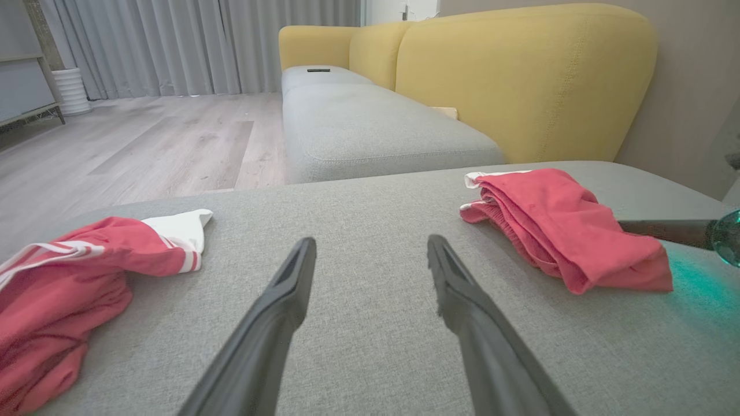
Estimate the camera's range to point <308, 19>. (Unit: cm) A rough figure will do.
312
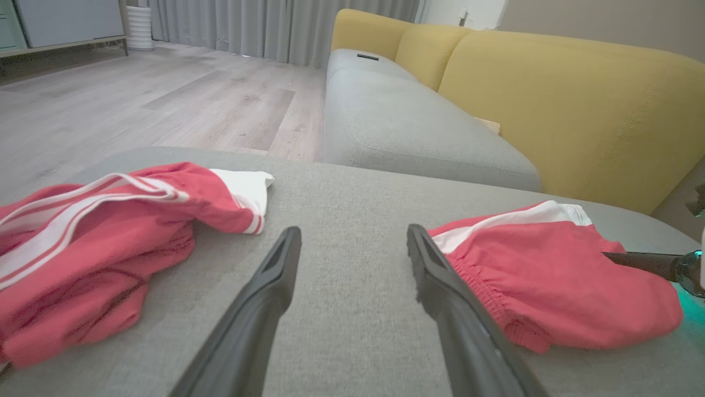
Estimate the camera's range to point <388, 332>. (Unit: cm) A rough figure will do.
20
